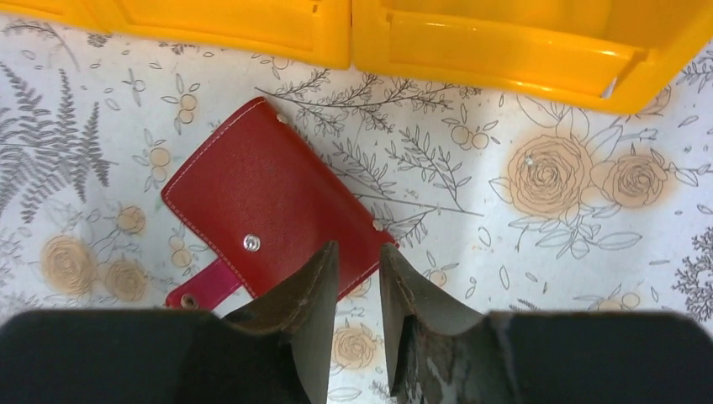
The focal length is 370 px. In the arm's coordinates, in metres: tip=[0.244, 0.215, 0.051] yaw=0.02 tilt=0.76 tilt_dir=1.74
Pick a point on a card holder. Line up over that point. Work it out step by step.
Card holder: pixel (253, 193)
Spot straight below the gripper: (368, 234)
Error right in the picture: about -0.058 m
Error up in the picture: about 0.021 m
Picture right, in the arm's axes = (cos(yaw), sin(yaw)) = (cos(0.02), sin(0.02)) = (1.000, 0.020)
Picture up, in the arm's axes = (-sin(yaw), cos(yaw)) = (-0.020, 1.000)
Move = error right * picture right + error up * picture up = -0.058 * (1.000, 0.020) + 0.021 * (-0.020, 1.000) = (-0.058, 0.020) m
New position = tip + move = (0.244, 0.215) + (-0.058, 0.020) = (0.186, 0.235) m
Length of the move = sqrt((-0.058)^2 + 0.020^2) = 0.061 m
Already lined up (within 0.02 m)? 0.061 >= 0.02, so no
